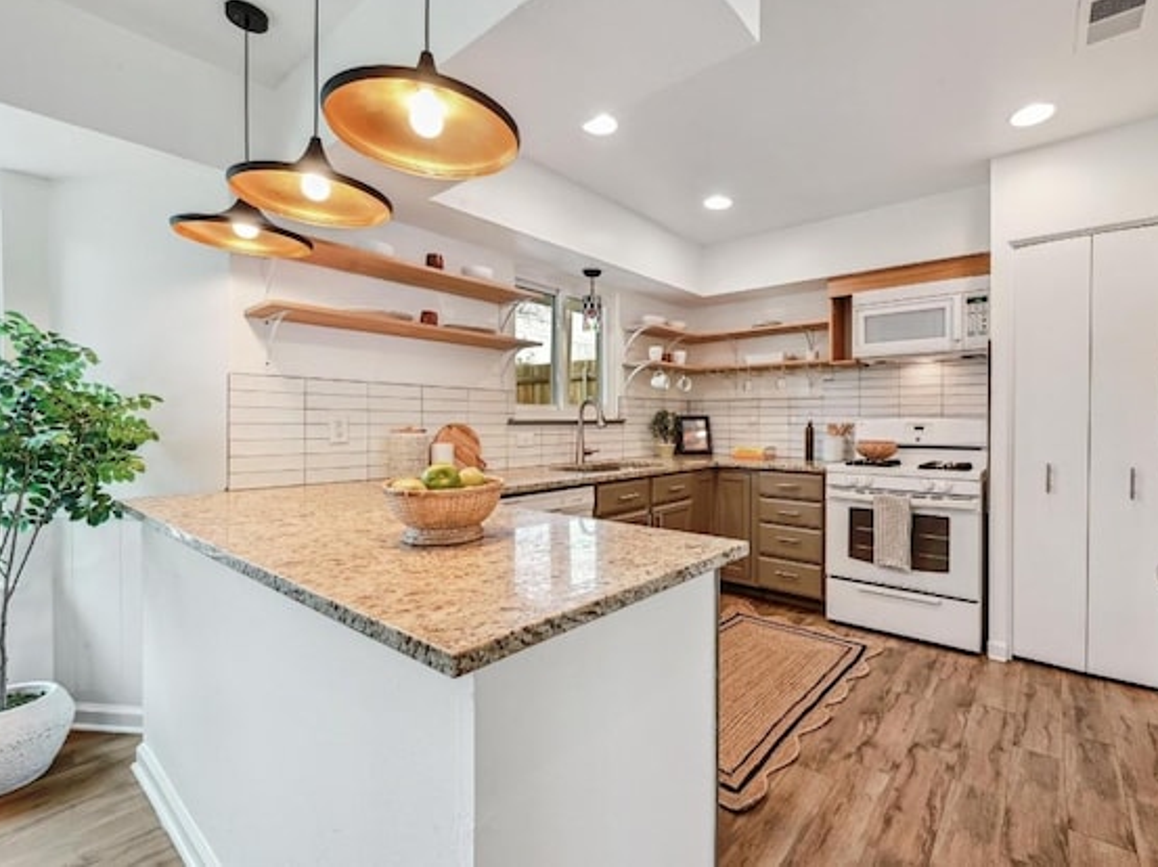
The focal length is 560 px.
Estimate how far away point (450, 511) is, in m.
1.223
